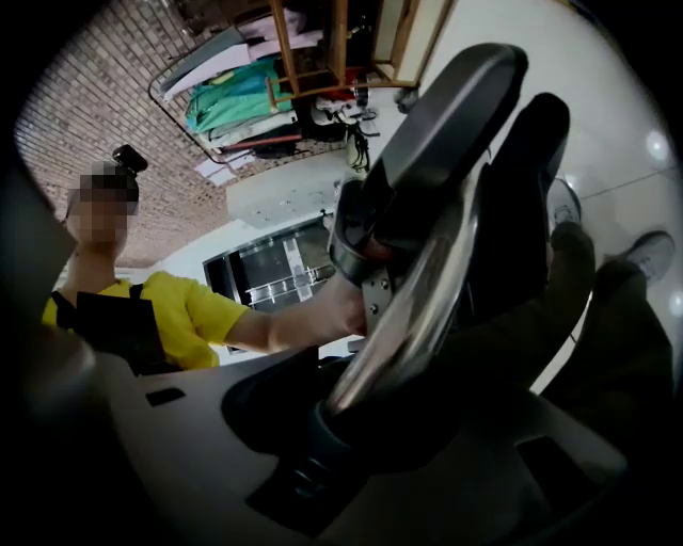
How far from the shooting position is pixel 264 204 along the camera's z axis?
1.94 metres

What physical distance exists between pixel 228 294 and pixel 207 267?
29.71 inches

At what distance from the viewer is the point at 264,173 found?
1.83 metres

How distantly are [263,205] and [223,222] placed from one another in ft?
4.52

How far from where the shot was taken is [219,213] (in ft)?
7.54

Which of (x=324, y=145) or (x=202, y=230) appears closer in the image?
(x=324, y=145)

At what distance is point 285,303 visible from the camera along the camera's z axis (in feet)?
9.71

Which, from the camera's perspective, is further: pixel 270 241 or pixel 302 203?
pixel 270 241

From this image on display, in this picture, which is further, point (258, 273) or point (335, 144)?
point (258, 273)

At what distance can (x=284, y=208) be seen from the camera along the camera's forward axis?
7.443ft

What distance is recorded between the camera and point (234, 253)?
9.304ft

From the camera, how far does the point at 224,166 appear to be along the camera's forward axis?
1445mm

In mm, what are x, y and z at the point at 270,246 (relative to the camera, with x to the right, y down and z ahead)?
(-1386, -457, 2905)

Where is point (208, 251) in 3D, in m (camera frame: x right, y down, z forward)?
(-2.739, -0.401, 2.712)

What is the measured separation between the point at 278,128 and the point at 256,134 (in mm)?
166

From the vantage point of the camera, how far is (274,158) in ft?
4.42

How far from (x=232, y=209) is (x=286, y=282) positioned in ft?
5.20

